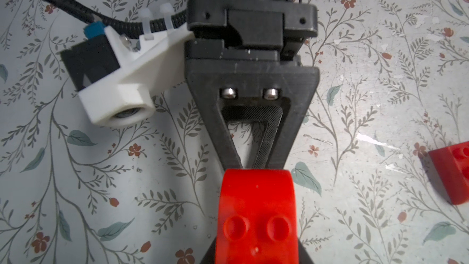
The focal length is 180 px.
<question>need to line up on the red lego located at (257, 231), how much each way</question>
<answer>In the plane perpendicular to the gripper's axis, the tool must move to align with the red lego located at (257, 231) by 1 millimeter right and 26 millimeters up.</answer>
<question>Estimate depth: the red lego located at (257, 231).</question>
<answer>The red lego located at (257, 231) appears at a camera distance of 71 millimeters.</answer>
